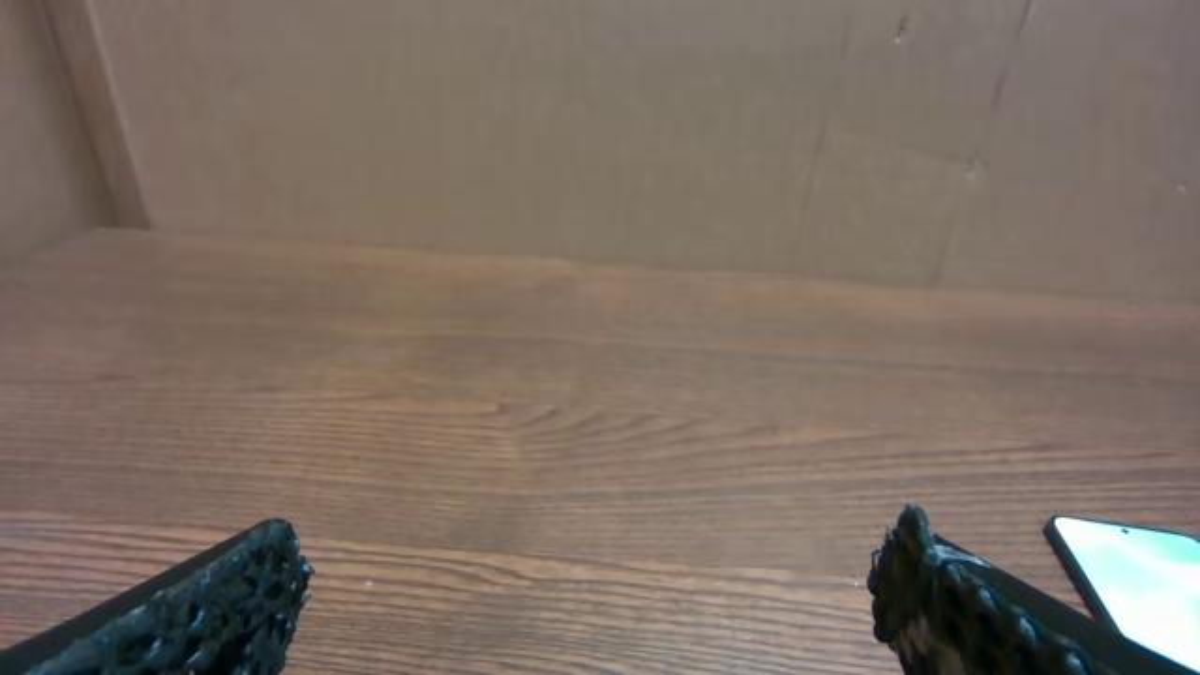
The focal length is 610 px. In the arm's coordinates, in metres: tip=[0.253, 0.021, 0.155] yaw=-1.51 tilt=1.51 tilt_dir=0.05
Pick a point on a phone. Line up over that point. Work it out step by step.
Phone: at (1131, 563)
Going straight down, the gripper lands: below the picture
Offset right in the picture ≈ 0.280 m
Offset up in the picture ≈ 0.142 m
Picture right, in the arm's axes = (cos(yaw), sin(yaw)) = (cos(-1.51), sin(-1.51)) = (0.061, -0.998)
Picture up, in the arm's axes = (-sin(yaw), cos(yaw)) = (0.998, 0.061)
Move = offset right · picture right + offset up · picture up = 0.280 · (0.061, -0.998) + 0.142 · (0.998, 0.061) = (0.159, -0.271) m
Goal = tip + move = (0.253, 0.021) + (0.159, -0.271) = (0.412, -0.250) m
Distance to move = √(0.159² + (-0.271)²) = 0.314 m
Lined up before the move (within 0.02 m)? 0.314 ≥ 0.02, so no
